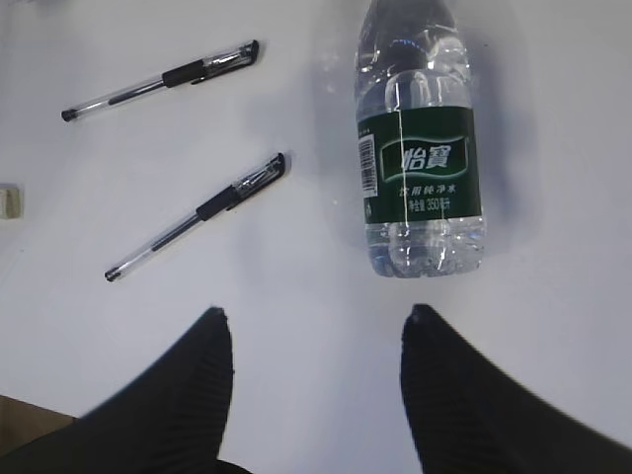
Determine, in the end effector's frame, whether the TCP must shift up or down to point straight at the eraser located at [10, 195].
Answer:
It's down in the gripper's frame.
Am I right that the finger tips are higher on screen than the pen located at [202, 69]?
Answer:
No.
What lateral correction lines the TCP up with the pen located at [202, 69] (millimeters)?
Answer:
About 66 millimeters to the left, I think.
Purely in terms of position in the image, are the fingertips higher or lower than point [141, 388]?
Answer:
The fingertips are higher in the image.
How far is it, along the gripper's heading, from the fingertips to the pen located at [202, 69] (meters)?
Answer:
0.225 meters forward.
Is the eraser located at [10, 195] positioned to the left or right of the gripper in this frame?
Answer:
That's left.
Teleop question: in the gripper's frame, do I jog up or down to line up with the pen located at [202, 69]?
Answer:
The gripper should go up.
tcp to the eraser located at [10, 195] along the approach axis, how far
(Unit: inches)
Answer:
About 9.4 inches.
